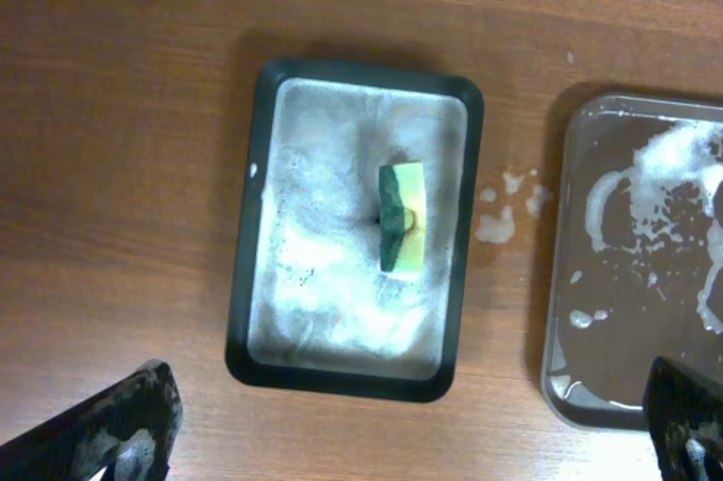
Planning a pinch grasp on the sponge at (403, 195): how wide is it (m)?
0.037 m
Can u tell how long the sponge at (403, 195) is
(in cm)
8.9 cm
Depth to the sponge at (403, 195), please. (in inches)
15.0 in
